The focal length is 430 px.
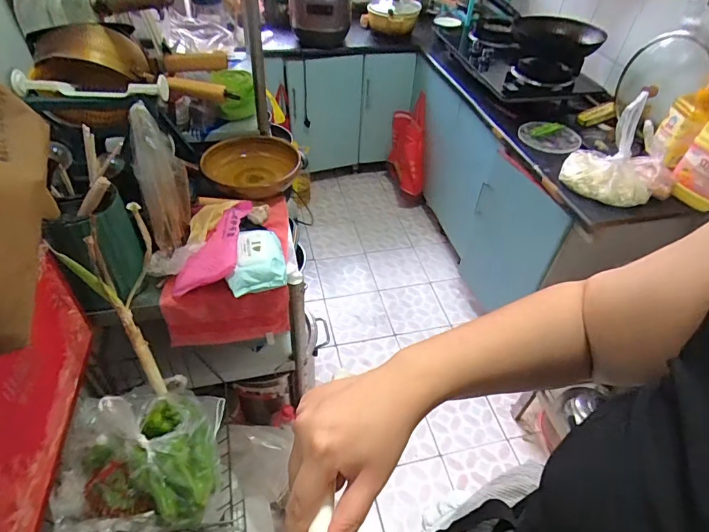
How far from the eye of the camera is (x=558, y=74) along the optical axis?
5.151ft

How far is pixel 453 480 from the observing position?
137.4 centimetres

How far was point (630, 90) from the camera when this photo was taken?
4.997 ft

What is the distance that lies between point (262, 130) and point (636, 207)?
106.5cm

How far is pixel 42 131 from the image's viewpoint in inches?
16.87

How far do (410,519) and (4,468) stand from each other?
43.62 inches

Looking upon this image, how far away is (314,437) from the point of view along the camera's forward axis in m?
0.276

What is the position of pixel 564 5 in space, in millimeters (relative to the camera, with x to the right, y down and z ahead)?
(910, -1129, 1858)

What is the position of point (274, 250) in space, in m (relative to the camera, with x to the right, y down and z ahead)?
(-0.166, -0.033, 0.887)

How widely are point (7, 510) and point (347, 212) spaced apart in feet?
6.235

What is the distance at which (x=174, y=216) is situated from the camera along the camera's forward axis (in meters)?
0.846

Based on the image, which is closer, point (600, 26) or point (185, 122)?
point (185, 122)

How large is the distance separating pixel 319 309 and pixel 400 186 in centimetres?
88.5

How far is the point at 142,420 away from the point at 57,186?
434 millimetres

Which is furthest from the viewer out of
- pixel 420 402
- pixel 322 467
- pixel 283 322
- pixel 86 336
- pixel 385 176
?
pixel 385 176

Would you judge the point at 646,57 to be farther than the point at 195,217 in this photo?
Yes

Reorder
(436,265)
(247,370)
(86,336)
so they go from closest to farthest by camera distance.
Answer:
(86,336), (247,370), (436,265)

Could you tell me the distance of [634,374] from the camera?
0.354m

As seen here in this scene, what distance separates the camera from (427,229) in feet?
7.297

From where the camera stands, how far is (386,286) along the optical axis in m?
1.953

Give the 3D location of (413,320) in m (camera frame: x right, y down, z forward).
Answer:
(0.249, 0.231, 1.805)

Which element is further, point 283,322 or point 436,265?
point 436,265

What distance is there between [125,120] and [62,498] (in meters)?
0.646
